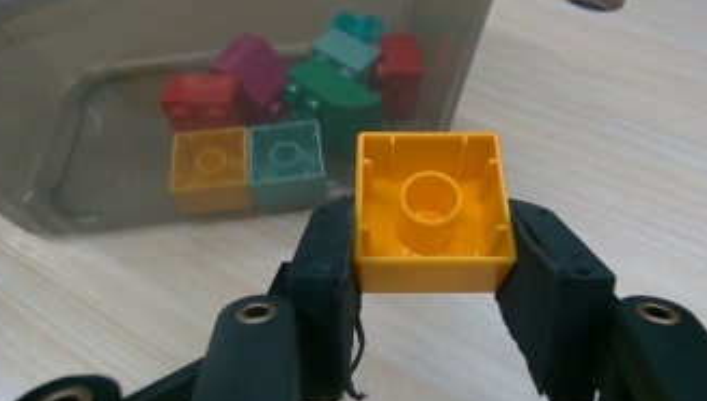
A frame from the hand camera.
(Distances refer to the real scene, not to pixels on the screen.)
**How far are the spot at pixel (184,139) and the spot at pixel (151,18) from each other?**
Approx. 5 centimeters.

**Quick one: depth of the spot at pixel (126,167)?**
Approx. 18 centimeters.

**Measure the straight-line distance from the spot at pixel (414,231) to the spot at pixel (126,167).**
Approx. 13 centimeters.

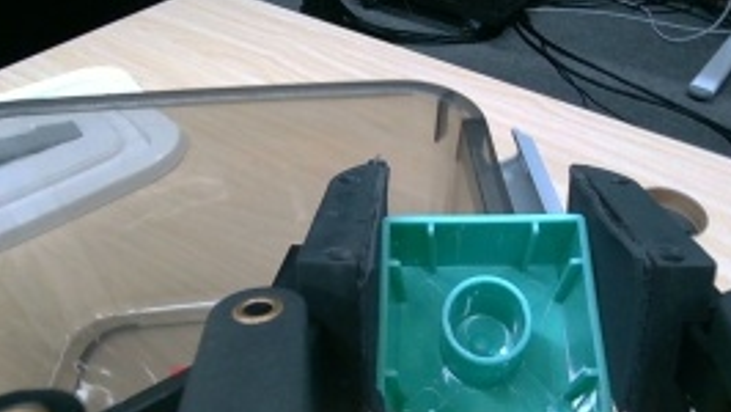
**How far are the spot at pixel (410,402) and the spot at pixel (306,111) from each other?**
Approx. 21 centimeters.

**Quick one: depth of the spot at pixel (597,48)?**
Approx. 179 centimeters.

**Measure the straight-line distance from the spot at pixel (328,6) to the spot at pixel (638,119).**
Approx. 96 centimeters.

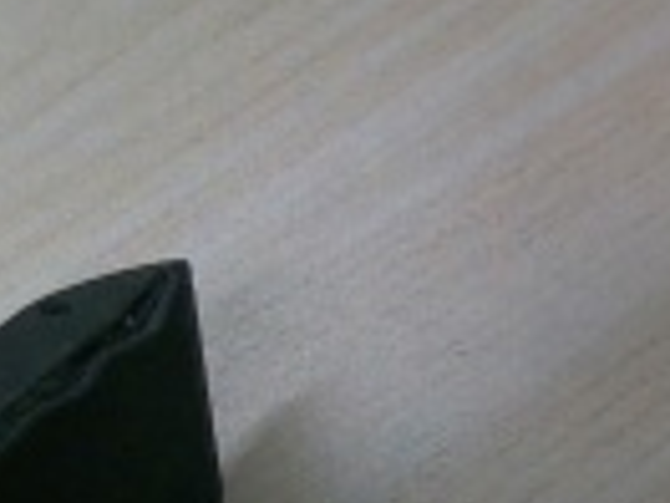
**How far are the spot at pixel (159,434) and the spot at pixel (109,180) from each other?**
Approx. 4 centimeters.

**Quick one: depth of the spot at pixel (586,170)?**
Approx. 11 centimeters.

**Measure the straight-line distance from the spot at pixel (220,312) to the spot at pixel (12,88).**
Approx. 4 centimeters.

